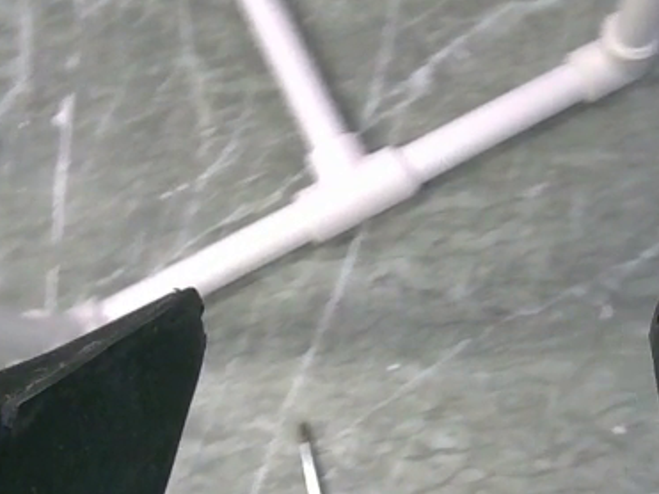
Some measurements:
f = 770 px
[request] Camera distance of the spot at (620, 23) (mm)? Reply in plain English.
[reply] The spot at (620, 23) has a depth from the camera of 403 mm.
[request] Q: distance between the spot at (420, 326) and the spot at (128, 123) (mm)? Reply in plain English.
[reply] distance from the spot at (420, 326) to the spot at (128, 123) is roughly 230 mm
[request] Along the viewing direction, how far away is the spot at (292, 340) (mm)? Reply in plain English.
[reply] In camera coordinates, the spot at (292, 340) has a depth of 470 mm.
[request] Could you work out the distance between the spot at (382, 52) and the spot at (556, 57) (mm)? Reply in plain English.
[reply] A string stretched from the spot at (382, 52) to the spot at (556, 57) would measure 113 mm.
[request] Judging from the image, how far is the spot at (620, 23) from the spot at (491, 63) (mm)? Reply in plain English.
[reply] Going straight from the spot at (620, 23) to the spot at (491, 63) covers 98 mm.
